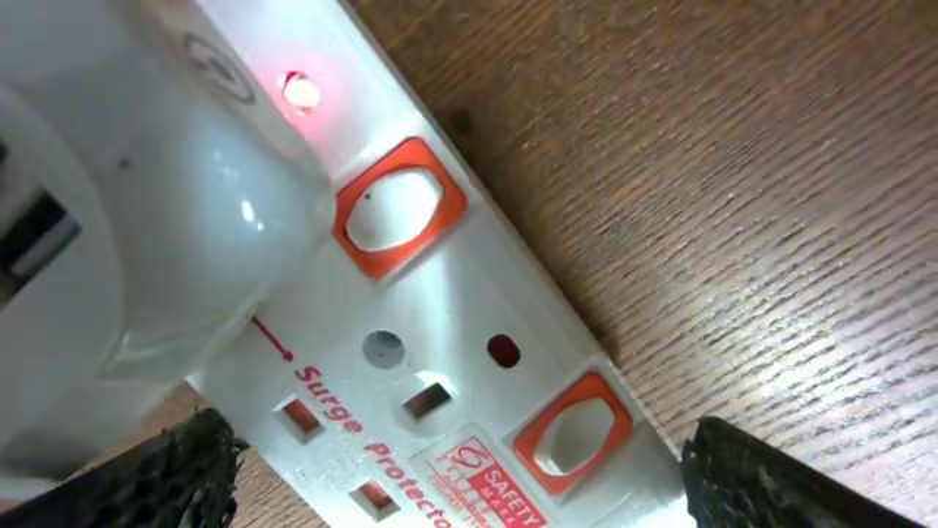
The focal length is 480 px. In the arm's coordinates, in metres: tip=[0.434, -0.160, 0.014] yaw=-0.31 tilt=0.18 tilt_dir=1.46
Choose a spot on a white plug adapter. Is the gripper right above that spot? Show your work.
White plug adapter: at (119, 220)
Where the gripper would land: (463, 437)
Error right in the picture ≈ -0.032 m
Error up in the picture ≈ 0.050 m
Picture right, in the arm's axes = (cos(yaw), sin(yaw)) = (cos(-0.31), sin(-0.31)) = (0.952, -0.305)
Picture up, in the arm's axes = (-sin(yaw), cos(yaw)) = (0.305, 0.952)
Move = error right × picture right + error up × picture up = -0.032 × (0.952, -0.305) + 0.050 × (0.305, 0.952) = (-0.015, 0.057) m
New position = tip + move = (0.434, -0.160) + (-0.015, 0.057) = (0.419, -0.103) m
Length of the move = √((-0.015)² + 0.057²) = 0.059 m
Lined up (within 0.02 m)? 0.059 ≥ 0.02, so no
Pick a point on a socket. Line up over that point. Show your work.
Socket: at (427, 368)
Where the gripper would land: (463, 437)
Error right in the picture ≈ -0.006 m
Error up in the picture ≈ 0.017 m
Picture right, in the arm's axes = (cos(yaw), sin(yaw)) = (cos(-0.31), sin(-0.31)) = (0.952, -0.305)
Picture up, in the arm's axes = (-sin(yaw), cos(yaw)) = (0.305, 0.952)
Move = error right × picture right + error up × picture up = -0.006 × (0.952, -0.305) + 0.017 × (0.305, 0.952) = (-0.001, 0.018) m
New position = tip + move = (0.434, -0.160) + (-0.001, 0.018) = (0.433, -0.142) m
Length of the move = √((-0.001)² + 0.018²) = 0.018 m
Lined up before moving (within 0.02 m)? 0.018 < 0.02, so yes
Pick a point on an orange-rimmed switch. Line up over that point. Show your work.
Orange-rimmed switch: at (393, 207)
Where the gripper would land: (463, 437)
Error right in the picture ≈ -0.011 m
Error up in the picture ≈ 0.046 m
Picture right, in the arm's axes = (cos(yaw), sin(yaw)) = (cos(-0.31), sin(-0.31)) = (0.952, -0.305)
Picture up, in the arm's axes = (-sin(yaw), cos(yaw)) = (0.305, 0.952)
Move = error right × picture right + error up × picture up = -0.011 × (0.952, -0.305) + 0.046 × (0.305, 0.952) = (0.004, 0.047) m
New position = tip + move = (0.434, -0.160) + (0.004, 0.047) = (0.438, -0.113) m
Length of the move = √(0.004² + 0.047²) = 0.047 m
Lined up before moving (within 0.02 m)? 0.047 ≥ 0.02, so no
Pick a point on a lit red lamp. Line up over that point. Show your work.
Lit red lamp: at (301, 91)
Where the gripper would land: (463, 437)
Error right in the picture ≈ -0.026 m
Error up in the picture ≈ 0.064 m
Picture right, in the arm's axes = (cos(yaw), sin(yaw)) = (cos(-0.31), sin(-0.31)) = (0.952, -0.305)
Picture up, in the arm's axes = (-sin(yaw), cos(yaw)) = (0.305, 0.952)
Move = error right × picture right + error up × picture up = -0.026 × (0.952, -0.305) + 0.064 × (0.305, 0.952) = (-0.005, 0.069) m
New position = tip + move = (0.434, -0.160) + (-0.005, 0.069) = (0.429, -0.091) m
Length of the move = √((-0.005)² + 0.069²) = 0.069 m
Lined up before moving (within 0.02 m)? 0.069 ≥ 0.02, so no
